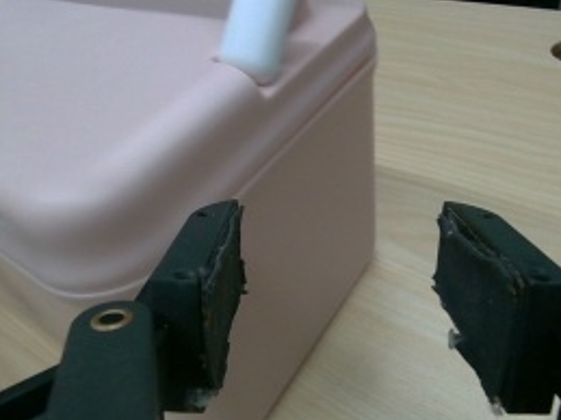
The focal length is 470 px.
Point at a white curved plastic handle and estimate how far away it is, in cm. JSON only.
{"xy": [254, 57], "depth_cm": 14.1}
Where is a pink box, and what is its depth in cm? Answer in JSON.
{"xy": [53, 124], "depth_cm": 13.3}
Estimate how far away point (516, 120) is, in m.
0.353
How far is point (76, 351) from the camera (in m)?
0.061
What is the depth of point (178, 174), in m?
0.124
